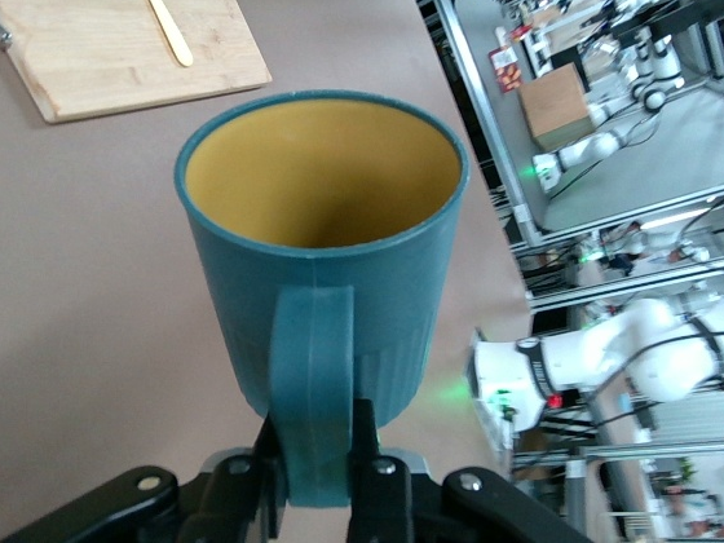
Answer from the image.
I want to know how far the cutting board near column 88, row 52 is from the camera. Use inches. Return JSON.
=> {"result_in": 17.0}
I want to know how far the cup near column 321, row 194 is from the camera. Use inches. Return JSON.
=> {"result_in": 6.9}
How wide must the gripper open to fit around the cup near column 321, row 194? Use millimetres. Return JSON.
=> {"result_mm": 66}
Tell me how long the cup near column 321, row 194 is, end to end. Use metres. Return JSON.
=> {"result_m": 0.106}
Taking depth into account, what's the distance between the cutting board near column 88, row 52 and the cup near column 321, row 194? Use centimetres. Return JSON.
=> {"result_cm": 36.8}
